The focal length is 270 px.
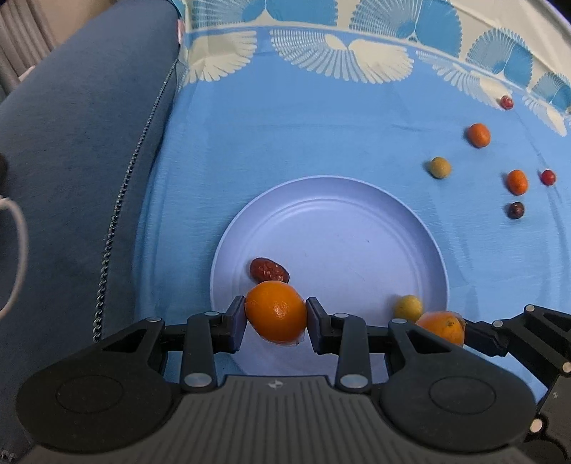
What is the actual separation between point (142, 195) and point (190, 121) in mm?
123

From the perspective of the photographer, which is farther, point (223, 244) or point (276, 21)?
point (276, 21)

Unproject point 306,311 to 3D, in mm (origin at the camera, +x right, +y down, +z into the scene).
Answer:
(15, 38, 134)

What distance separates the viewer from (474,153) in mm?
295

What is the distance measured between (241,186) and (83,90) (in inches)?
7.61

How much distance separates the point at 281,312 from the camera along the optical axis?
5.07 inches

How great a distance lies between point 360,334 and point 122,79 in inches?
12.12

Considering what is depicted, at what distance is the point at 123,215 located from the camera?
220 millimetres

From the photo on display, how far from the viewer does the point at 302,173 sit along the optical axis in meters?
0.28

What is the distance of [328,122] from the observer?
0.31 metres

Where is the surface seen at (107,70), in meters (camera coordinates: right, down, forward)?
(-0.177, -0.174, 0.191)

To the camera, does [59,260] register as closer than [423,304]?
Yes

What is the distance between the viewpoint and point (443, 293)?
194 millimetres

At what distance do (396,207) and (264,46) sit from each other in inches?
14.99

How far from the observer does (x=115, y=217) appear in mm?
208

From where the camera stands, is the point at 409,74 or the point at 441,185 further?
the point at 409,74

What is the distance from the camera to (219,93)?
0.34 m
